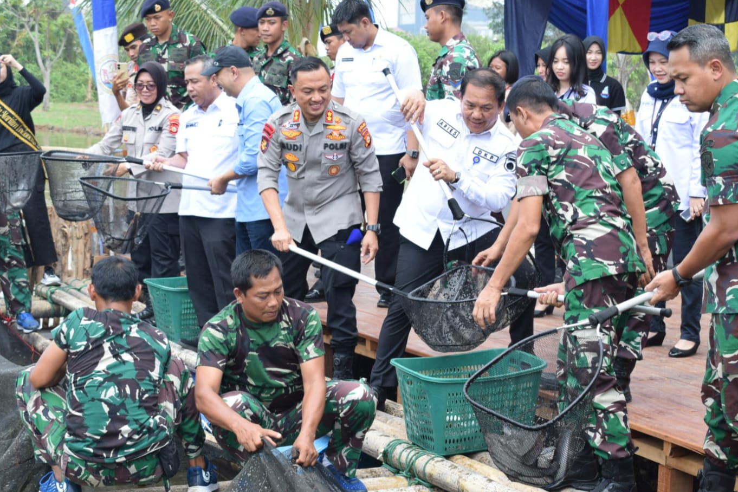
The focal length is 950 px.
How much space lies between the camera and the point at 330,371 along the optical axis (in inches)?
250

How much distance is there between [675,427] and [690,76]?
165 cm

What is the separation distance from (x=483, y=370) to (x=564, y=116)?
1.11m

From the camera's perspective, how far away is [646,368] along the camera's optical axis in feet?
16.7

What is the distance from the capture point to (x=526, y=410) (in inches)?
163

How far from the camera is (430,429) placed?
4366mm

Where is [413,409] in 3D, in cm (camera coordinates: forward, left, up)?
(442, -21, -76)

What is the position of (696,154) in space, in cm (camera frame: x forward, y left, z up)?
(541, -188, 52)

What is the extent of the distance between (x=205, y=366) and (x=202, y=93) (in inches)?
96.3

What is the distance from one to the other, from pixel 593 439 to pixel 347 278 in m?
1.99

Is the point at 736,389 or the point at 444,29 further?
the point at 444,29

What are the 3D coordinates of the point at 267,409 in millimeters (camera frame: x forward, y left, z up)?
(4081, 435, -702)

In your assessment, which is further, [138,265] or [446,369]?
[138,265]

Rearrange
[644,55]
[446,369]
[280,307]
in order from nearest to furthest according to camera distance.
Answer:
[280,307]
[446,369]
[644,55]

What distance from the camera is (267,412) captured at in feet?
13.2

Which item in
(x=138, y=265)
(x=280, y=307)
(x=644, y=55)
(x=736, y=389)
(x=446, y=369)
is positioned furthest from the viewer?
(x=138, y=265)

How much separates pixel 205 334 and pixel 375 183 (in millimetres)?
1703

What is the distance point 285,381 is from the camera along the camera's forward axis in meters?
4.09

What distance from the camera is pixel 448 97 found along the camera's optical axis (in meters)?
5.63

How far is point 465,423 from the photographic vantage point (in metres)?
4.39

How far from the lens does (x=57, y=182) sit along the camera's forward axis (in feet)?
21.0

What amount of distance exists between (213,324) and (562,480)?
5.16ft

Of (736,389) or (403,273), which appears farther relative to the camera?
(403,273)
